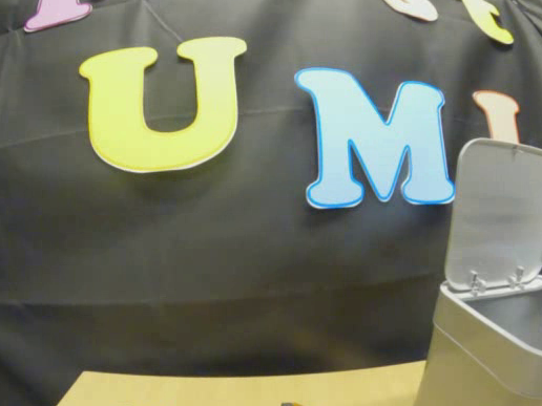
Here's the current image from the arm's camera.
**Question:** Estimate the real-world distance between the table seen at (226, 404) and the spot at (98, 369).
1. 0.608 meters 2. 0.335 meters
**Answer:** 2

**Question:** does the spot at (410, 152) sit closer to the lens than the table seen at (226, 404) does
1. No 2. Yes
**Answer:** 1

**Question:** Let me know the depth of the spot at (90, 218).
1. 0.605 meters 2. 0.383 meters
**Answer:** 1

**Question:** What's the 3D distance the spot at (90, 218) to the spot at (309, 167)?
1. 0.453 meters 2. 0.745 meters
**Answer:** 1

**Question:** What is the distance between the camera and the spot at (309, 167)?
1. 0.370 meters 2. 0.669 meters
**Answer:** 2

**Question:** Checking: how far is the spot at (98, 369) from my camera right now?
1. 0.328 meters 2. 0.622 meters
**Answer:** 2

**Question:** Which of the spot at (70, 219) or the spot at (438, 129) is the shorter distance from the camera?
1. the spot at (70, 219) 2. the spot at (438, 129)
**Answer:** 1

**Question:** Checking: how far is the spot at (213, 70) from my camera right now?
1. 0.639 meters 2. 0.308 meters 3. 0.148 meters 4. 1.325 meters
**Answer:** 1

